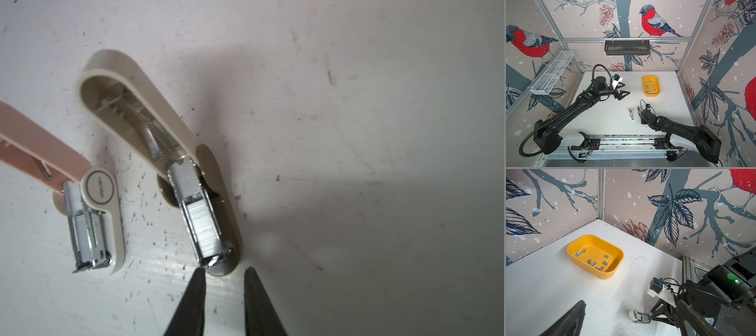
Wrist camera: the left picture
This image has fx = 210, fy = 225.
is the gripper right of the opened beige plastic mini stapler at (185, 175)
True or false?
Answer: True.
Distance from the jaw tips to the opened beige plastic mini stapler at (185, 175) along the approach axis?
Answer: 32 millimeters.
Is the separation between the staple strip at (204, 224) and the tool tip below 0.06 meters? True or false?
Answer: True.
